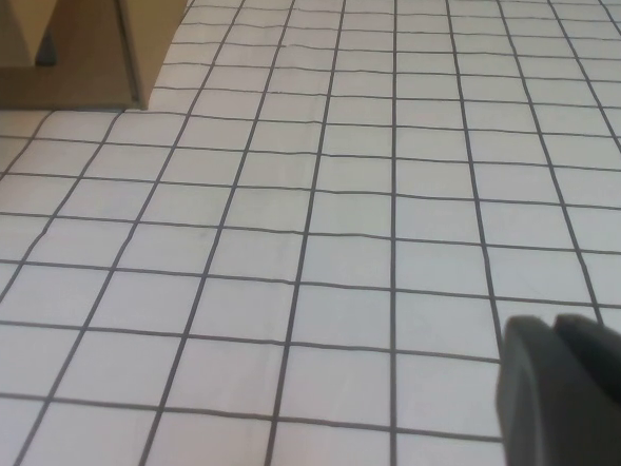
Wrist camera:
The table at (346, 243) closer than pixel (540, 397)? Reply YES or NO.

NO

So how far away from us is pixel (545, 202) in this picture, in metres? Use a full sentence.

Looking through the camera, pixel (545, 202) is about 0.370 metres away.

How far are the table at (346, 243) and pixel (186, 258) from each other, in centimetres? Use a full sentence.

The distance of the table at (346, 243) from pixel (186, 258) is about 8.7 centimetres.

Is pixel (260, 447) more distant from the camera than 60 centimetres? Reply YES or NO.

NO

